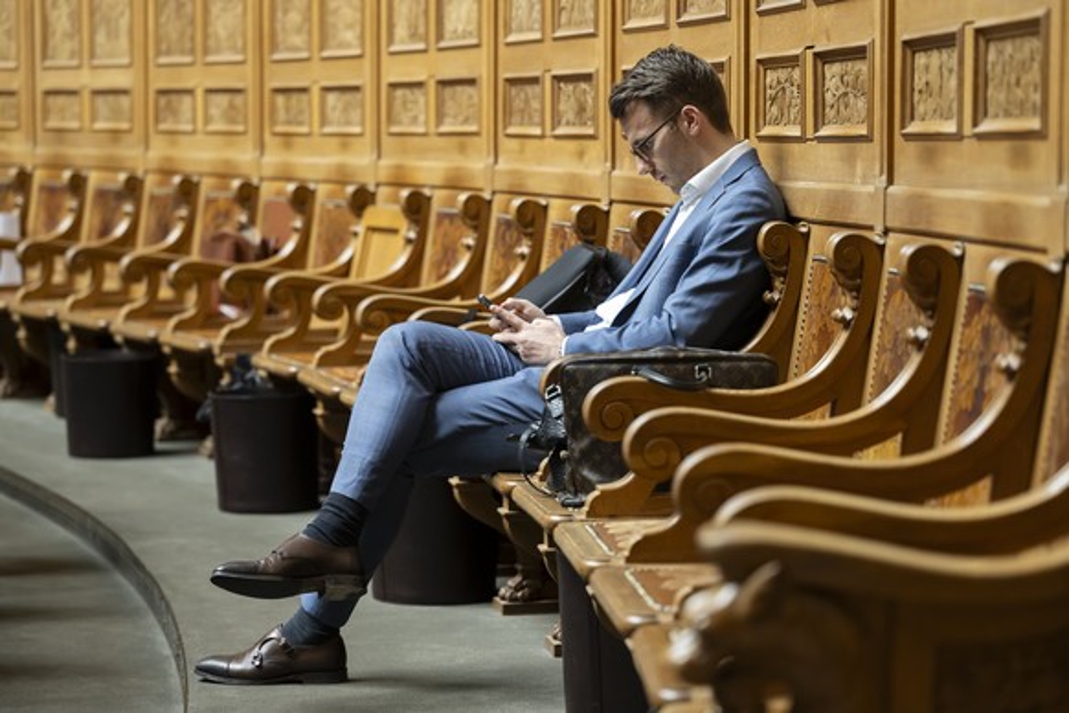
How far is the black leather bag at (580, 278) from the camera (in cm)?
487.9
